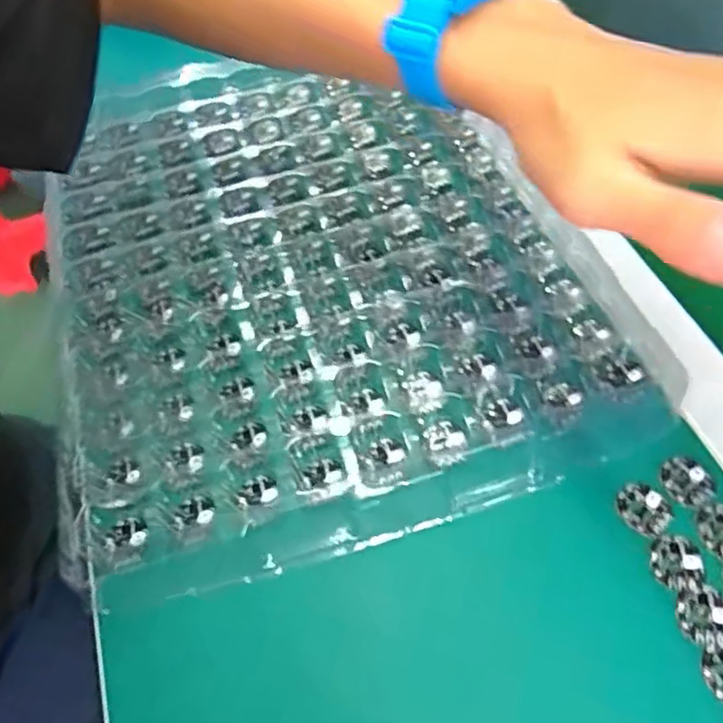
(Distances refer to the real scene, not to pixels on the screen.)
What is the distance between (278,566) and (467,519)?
90 millimetres

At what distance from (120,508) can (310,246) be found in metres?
0.187

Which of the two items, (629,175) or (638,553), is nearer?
(629,175)

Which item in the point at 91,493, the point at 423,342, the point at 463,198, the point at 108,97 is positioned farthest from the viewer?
the point at 108,97

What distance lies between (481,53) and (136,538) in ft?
0.849

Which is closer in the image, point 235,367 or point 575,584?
point 575,584

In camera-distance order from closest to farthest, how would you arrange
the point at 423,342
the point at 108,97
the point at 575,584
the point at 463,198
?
the point at 575,584
the point at 423,342
the point at 463,198
the point at 108,97

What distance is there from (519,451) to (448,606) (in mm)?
81

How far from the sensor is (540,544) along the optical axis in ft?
0.960

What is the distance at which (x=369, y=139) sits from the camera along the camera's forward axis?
0.442 m

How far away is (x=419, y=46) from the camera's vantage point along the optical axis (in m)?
0.240

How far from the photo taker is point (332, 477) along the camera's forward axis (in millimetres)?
313

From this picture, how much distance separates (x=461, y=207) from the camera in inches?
15.81

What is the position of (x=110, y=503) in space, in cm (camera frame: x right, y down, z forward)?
(-12.2, 6.9, 31.1)

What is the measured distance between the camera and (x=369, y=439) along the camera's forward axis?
1.061 ft

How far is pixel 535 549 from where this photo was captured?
29.1 centimetres

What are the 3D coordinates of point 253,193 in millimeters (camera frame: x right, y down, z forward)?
(-72, -112, 423)

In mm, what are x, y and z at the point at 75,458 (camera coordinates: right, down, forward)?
(-145, 49, 323)

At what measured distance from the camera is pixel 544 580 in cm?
28.5

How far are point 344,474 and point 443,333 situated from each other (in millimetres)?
93

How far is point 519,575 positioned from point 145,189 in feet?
1.103

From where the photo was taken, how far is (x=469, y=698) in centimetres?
26.9

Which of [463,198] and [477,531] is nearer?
[477,531]
